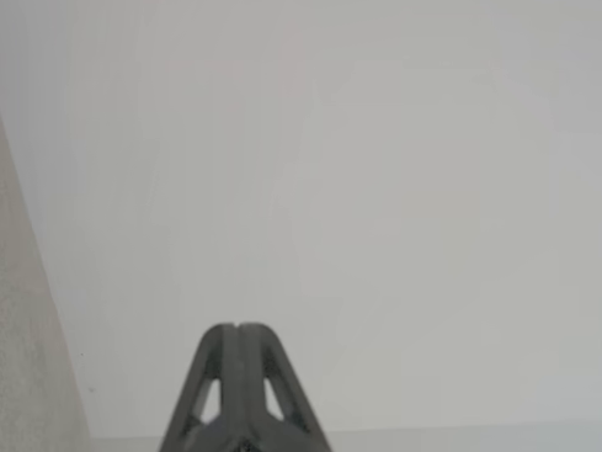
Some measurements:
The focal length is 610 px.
> By how much does the camera's distance to the surface at <437, 277> exceed its distance to the surface at <257, 63>? Reply in plain English.
Depth difference is 99 mm.
> I want to know how far the surface at <337, 38> is from the camera. Reply in plain English.
Around 425 mm.
> Is the surface at <288, 159> less than 700 mm from the camera?
yes
> I want to know how far the surface at <437, 277> is from the surface at <534, 1>. Reply in plain English.
About 224 mm.
